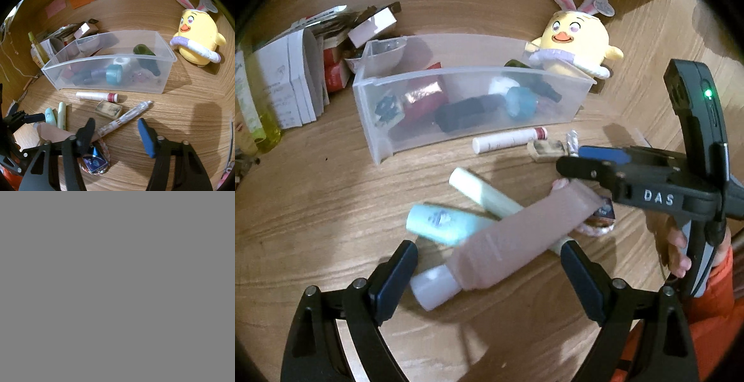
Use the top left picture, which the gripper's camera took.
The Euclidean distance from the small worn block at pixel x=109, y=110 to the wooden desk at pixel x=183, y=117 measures 0.12 m.
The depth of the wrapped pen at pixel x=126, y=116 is 0.12 m.
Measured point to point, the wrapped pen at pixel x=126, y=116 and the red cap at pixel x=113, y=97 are 0.04 m apart.
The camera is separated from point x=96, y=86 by 0.17 m.
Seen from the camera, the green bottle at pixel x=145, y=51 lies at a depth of 0.17 m.
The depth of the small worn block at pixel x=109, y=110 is 0.14 m.
